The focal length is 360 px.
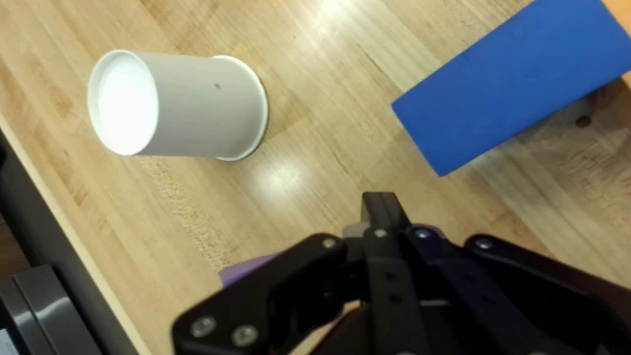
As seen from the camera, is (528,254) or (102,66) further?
(102,66)

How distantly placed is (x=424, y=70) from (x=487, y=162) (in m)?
0.07

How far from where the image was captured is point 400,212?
0.15 m

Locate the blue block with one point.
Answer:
(512, 86)

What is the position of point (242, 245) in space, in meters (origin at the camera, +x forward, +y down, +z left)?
(0.290, 0.054, 0.059)

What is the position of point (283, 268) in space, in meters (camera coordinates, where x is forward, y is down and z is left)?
(0.105, 0.026, 0.010)

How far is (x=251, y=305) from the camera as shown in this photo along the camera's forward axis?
90mm

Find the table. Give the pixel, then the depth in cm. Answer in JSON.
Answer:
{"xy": [300, 212], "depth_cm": 26.2}

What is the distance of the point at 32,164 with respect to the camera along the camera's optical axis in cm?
42.0

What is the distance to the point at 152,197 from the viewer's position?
330 millimetres

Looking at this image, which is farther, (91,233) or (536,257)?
(91,233)

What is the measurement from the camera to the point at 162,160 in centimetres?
31.9

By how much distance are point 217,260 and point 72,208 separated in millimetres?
200

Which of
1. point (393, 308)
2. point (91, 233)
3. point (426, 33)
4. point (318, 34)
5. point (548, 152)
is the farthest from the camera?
point (91, 233)

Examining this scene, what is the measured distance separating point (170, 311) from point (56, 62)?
0.28m

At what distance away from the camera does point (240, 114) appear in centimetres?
24.3

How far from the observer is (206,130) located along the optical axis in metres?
0.23

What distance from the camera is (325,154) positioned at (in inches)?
9.81
